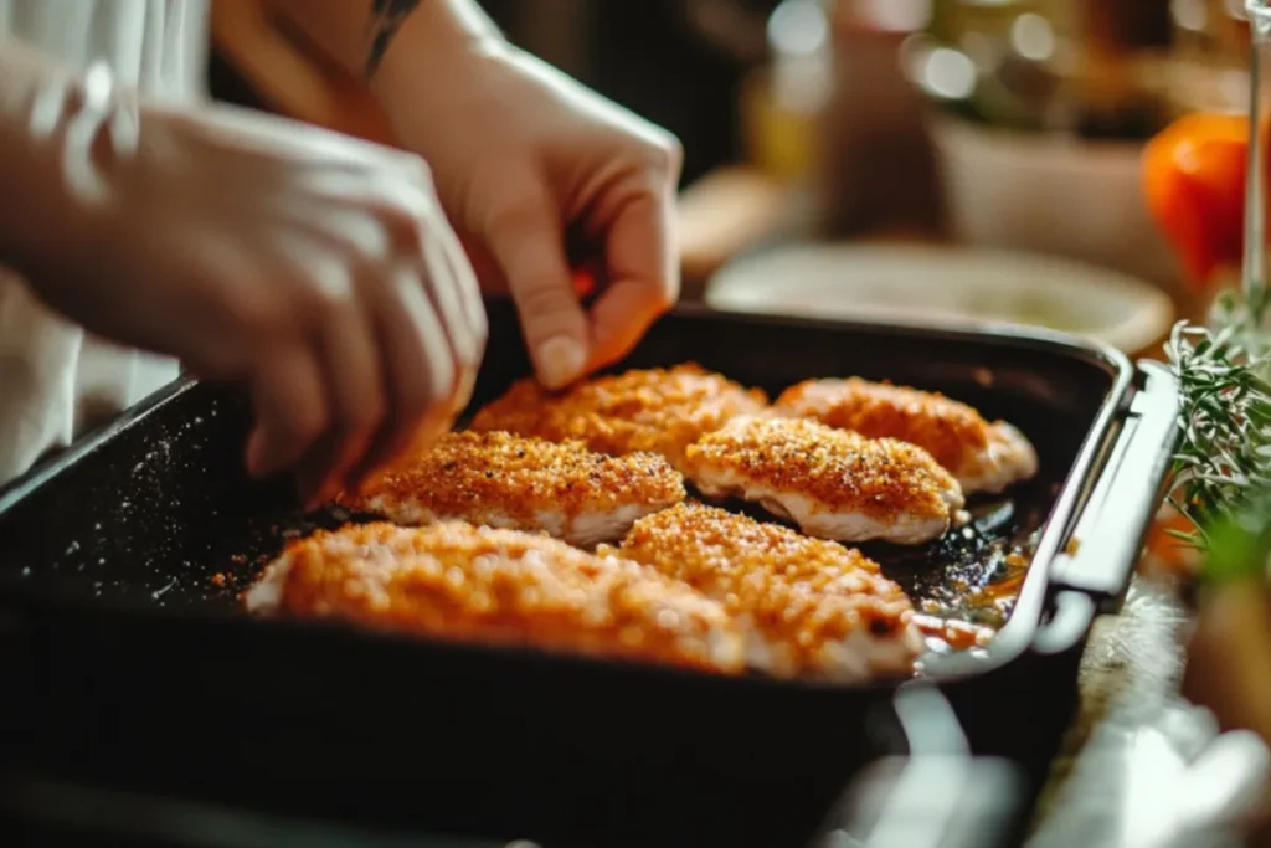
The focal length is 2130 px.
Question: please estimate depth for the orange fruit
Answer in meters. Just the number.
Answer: 0.89

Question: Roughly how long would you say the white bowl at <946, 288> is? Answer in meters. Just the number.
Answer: 0.21

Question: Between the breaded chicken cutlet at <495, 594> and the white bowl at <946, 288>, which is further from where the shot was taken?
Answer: white bowl

